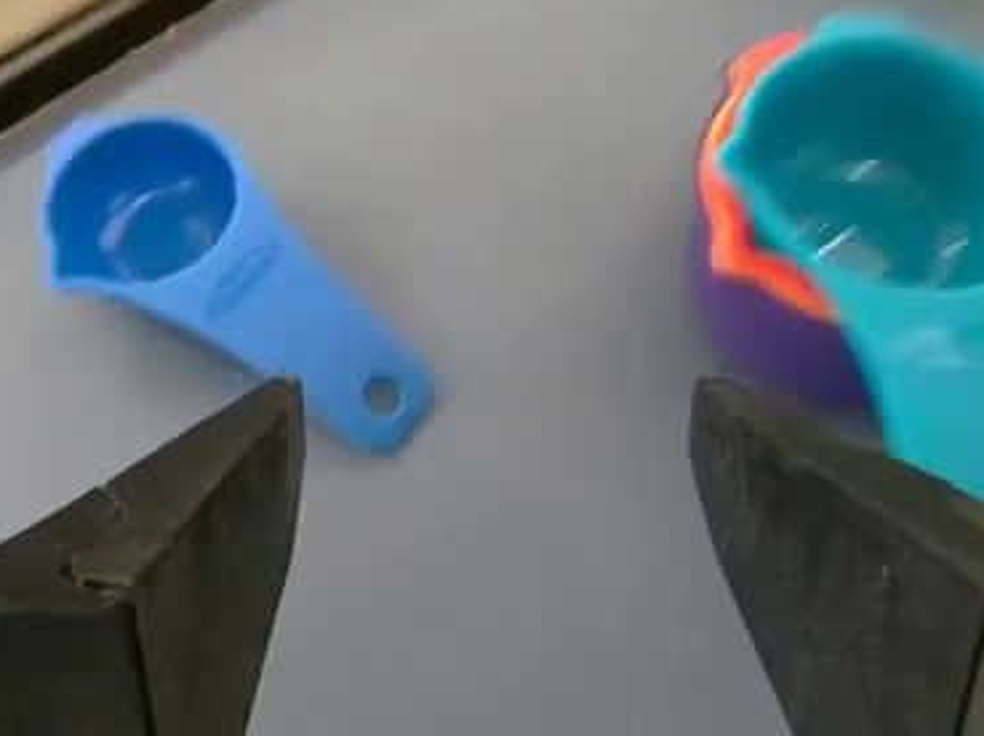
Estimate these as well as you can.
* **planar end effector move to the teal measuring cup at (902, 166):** Right: 4.4 in, up: 0.1 in
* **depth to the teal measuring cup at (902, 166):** 8.7 in
